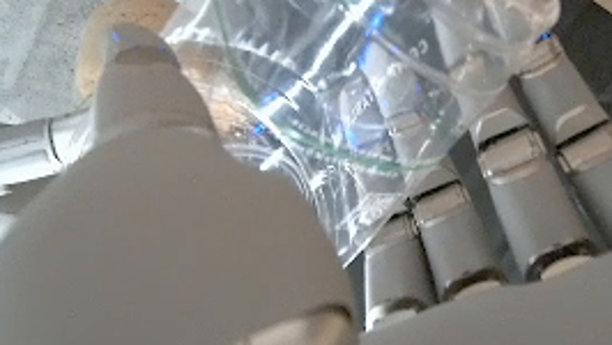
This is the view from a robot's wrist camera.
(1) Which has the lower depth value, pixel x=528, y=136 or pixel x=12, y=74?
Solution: Pixel x=528, y=136
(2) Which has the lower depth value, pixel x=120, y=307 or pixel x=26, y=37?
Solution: Pixel x=120, y=307
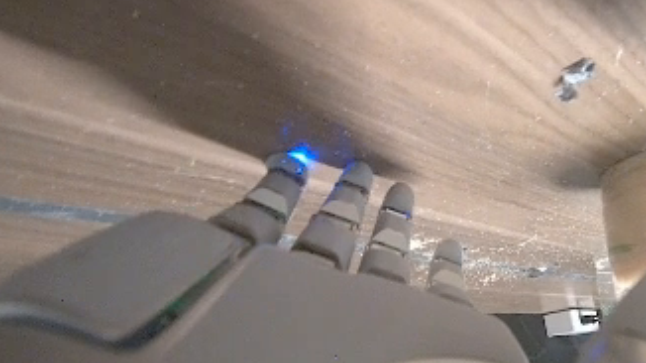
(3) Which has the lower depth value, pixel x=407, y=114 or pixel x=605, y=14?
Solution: Pixel x=605, y=14
